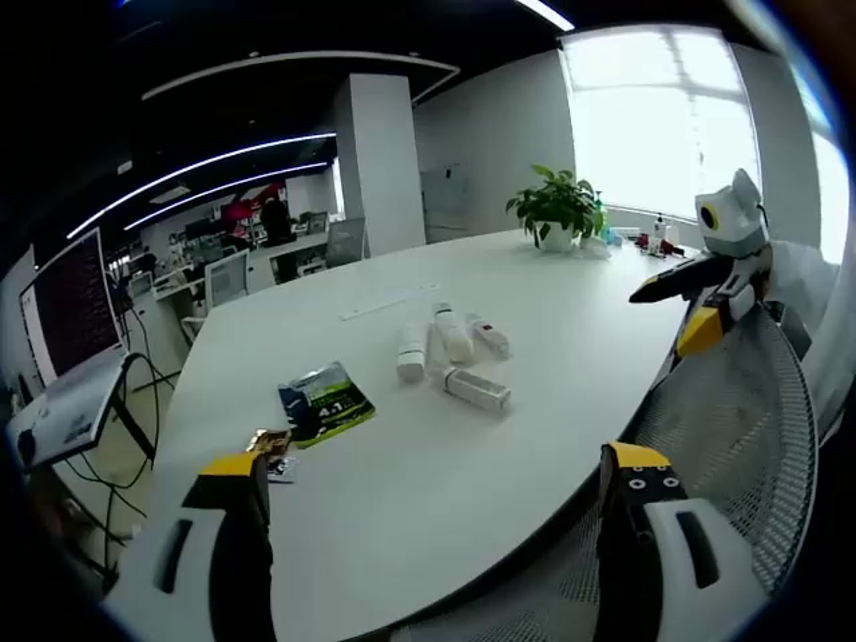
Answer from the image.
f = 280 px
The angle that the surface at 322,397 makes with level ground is 1°.
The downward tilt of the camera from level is 25°.
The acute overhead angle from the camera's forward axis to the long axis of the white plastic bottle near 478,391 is 40°.
